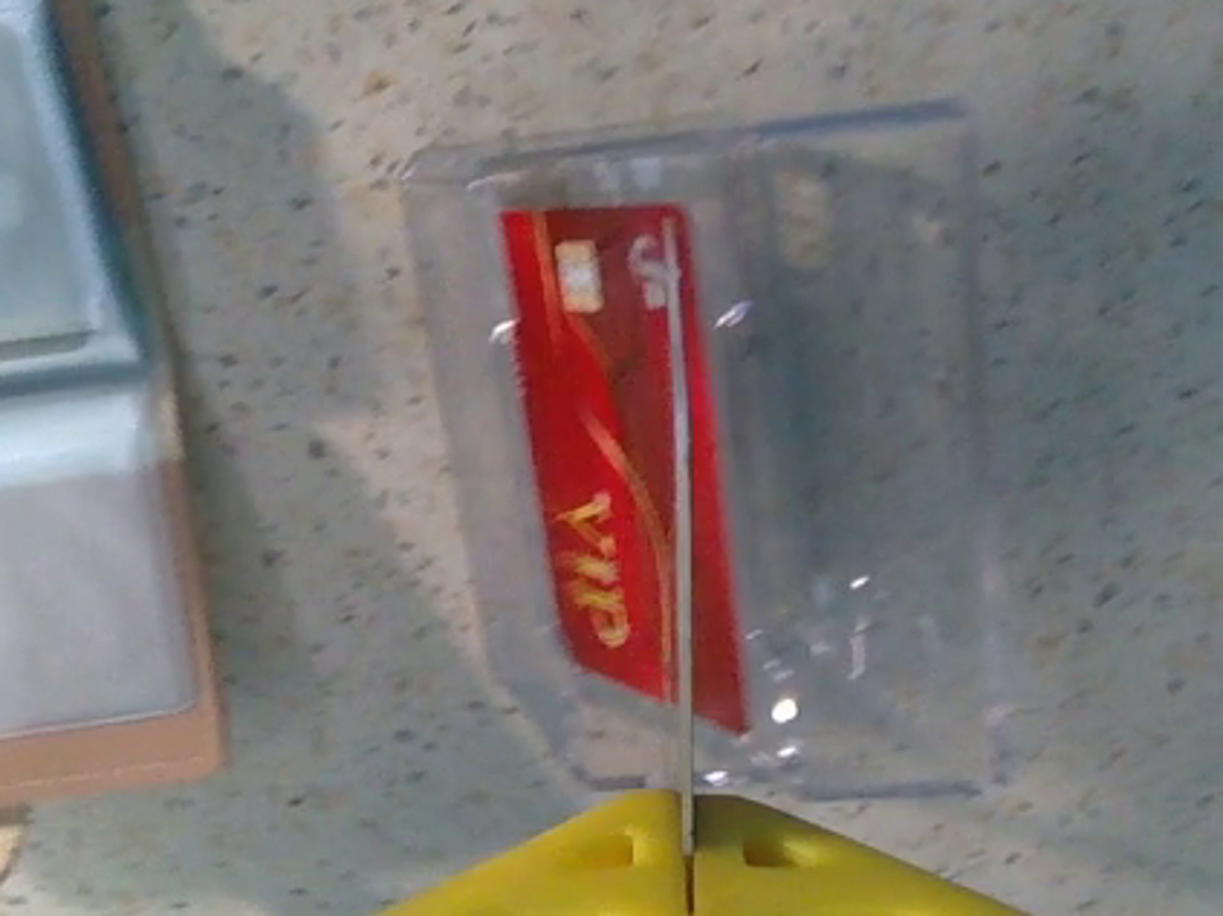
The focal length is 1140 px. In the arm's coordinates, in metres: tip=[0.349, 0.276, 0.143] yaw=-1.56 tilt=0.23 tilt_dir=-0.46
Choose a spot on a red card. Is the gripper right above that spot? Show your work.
Red card: at (591, 463)
Where the gripper would land: (626, 495)
Gap right in the image ~ -0.005 m
Gap up in the image ~ 0.003 m
Image right, in the arm's axes = (cos(yaw), sin(yaw)) = (cos(-1.56), sin(-1.56)) = (0.011, -1.000)
Image up, in the arm's axes = (-sin(yaw), cos(yaw)) = (1.000, 0.011)
Move = gap right * image right + gap up * image up = -0.005 * (0.011, -1.000) + 0.003 * (1.000, 0.011) = (0.003, 0.005) m
Goal = tip + move = (0.349, 0.276) + (0.003, 0.005) = (0.352, 0.281) m
Length of the move = sqrt(0.003**2 + 0.005**2) = 0.006 m
Lined up (within 0.02 m)? 0.006 < 0.02, so yes
